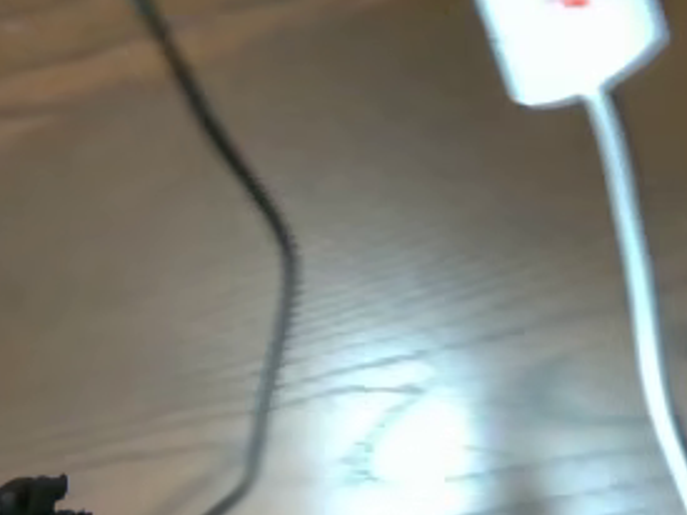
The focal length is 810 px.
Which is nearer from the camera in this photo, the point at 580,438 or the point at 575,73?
the point at 575,73

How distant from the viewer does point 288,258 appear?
39.0 cm

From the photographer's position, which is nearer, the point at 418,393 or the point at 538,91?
the point at 538,91

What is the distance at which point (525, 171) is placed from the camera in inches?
14.09

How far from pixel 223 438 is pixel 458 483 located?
121 millimetres

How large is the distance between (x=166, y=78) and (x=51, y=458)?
0.210 meters

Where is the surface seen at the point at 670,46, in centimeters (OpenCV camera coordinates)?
(14.1, -9.1, 33.2)

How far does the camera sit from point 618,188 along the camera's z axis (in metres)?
0.349

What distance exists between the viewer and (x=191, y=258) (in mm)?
399

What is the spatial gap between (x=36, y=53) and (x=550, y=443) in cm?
30.4

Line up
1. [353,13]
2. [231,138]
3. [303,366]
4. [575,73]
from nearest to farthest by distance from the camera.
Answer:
1. [575,73]
2. [353,13]
3. [231,138]
4. [303,366]

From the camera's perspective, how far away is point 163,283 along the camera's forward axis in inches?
15.95

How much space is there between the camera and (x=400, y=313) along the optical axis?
38.7cm

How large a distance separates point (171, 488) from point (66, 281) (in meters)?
0.120

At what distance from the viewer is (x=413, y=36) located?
0.351 metres

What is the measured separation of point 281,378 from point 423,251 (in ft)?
0.318

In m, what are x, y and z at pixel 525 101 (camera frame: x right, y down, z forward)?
(0.076, -0.065, 0.329)

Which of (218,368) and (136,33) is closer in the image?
(136,33)

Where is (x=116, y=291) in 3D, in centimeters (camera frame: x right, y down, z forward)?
(-10.9, 1.6, 41.0)

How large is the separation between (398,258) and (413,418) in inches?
3.23

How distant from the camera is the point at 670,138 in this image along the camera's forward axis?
343 millimetres

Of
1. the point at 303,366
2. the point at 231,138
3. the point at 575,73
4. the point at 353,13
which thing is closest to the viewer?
the point at 575,73

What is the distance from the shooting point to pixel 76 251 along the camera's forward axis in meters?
0.408
